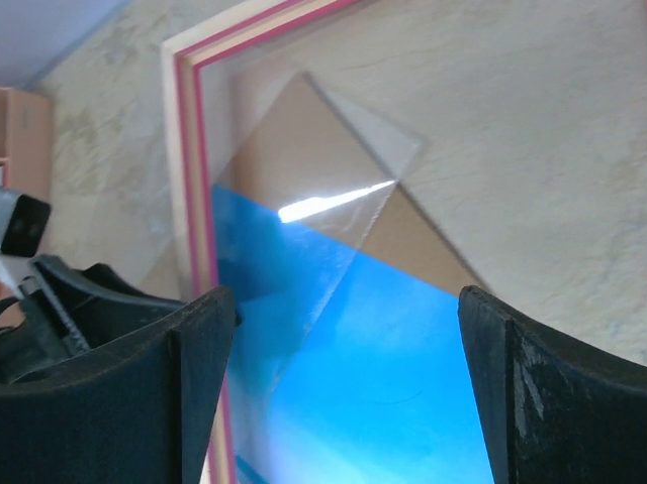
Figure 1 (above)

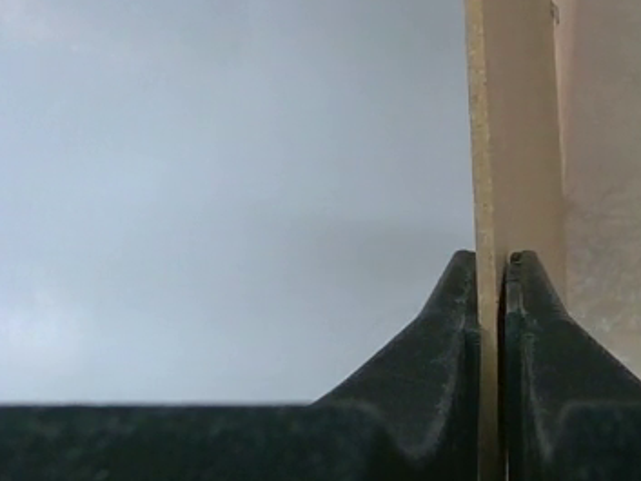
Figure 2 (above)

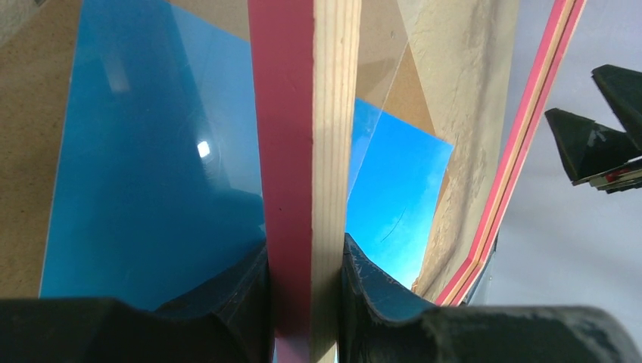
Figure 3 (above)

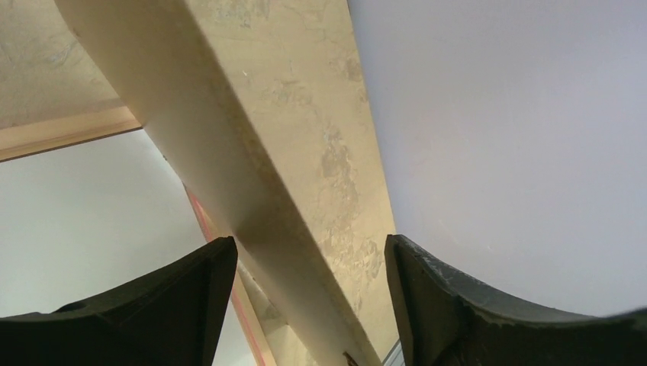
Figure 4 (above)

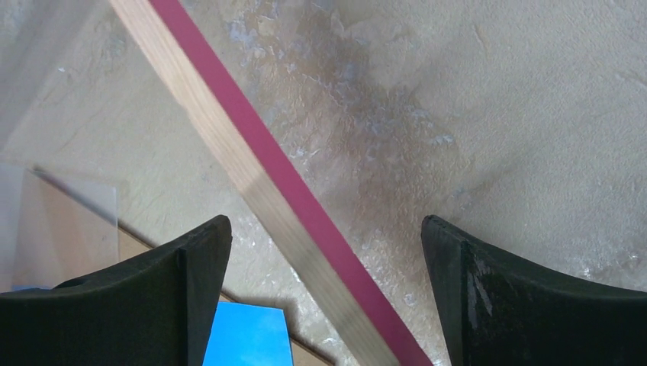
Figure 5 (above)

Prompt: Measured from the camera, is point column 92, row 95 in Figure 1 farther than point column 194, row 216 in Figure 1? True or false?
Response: true

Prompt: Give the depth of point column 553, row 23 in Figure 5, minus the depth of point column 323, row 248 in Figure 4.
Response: -0.392 m

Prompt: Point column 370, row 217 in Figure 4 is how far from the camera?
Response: 0.637 m

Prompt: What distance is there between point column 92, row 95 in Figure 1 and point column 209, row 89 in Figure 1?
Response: 0.195 m

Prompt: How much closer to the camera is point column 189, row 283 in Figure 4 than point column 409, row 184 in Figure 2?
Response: 0.319 m

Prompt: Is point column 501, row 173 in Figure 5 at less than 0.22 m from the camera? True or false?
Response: true

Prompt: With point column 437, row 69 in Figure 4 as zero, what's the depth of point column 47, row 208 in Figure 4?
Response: -0.326 m

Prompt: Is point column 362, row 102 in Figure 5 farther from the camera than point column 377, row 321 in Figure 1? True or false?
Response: false

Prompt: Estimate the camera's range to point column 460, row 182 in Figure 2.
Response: 0.414 m

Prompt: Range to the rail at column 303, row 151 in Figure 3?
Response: 0.080 m

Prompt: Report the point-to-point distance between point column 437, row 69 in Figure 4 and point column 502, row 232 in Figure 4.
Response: 0.319 m

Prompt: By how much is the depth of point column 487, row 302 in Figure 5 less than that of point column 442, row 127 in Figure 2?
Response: 0.328 m

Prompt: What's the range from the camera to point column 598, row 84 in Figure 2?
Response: 0.415 m

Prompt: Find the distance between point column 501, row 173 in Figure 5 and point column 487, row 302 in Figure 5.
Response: 0.073 m

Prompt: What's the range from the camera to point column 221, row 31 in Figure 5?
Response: 0.195 m

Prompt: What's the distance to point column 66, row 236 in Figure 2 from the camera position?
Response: 0.429 m

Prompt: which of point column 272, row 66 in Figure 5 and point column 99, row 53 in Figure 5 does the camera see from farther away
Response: point column 99, row 53 in Figure 5

